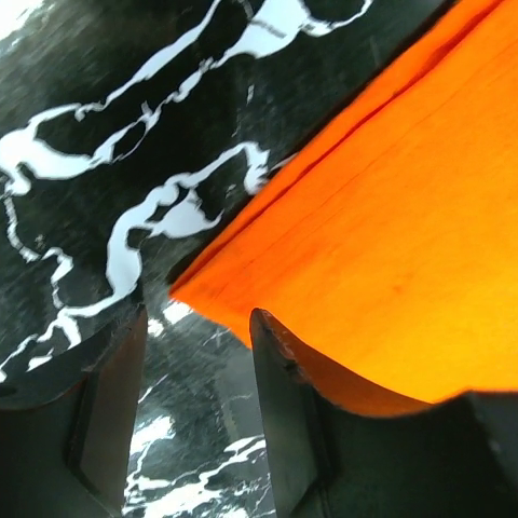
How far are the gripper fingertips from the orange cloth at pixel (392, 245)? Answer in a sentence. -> The distance from the fingertips to the orange cloth is 79 mm.
